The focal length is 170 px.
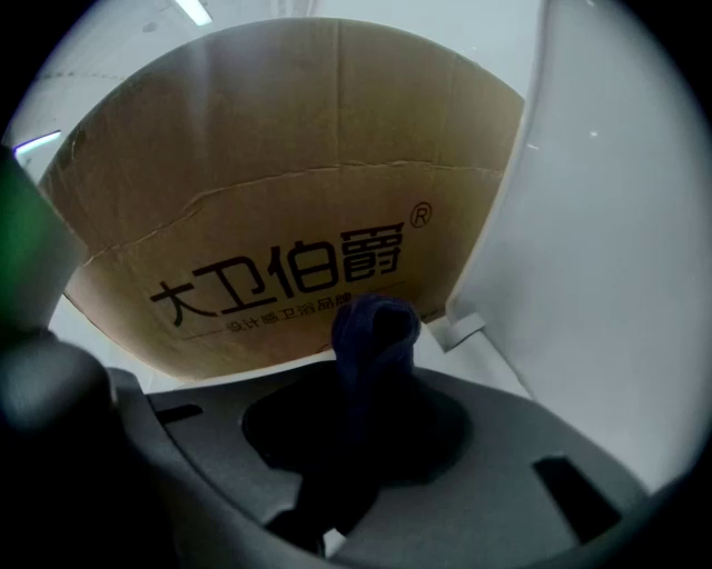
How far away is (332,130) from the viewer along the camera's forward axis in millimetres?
111

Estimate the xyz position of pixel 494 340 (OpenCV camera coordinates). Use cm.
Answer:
(11.1, 4.9, 11.2)

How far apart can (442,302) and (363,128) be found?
0.36m

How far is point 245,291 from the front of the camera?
0.602ft

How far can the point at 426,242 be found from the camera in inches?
9.12

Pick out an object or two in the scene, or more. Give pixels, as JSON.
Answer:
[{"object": "cloth", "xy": [373, 330]}]

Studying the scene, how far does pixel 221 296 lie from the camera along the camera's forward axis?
0.17 metres

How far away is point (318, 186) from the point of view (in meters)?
0.14

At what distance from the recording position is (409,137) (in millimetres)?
131

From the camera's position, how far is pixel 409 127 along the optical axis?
4.85 inches

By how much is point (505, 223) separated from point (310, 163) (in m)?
0.16

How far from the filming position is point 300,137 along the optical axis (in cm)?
10.8

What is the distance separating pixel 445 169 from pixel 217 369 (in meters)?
0.52

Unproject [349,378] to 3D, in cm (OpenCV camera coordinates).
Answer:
(-0.6, 5.6, 8.8)

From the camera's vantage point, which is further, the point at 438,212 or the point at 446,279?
the point at 446,279

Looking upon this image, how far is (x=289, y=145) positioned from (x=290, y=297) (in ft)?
0.57

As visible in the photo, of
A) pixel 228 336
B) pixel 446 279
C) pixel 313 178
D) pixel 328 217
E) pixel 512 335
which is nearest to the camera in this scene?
pixel 512 335

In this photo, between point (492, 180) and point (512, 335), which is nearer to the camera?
point (512, 335)
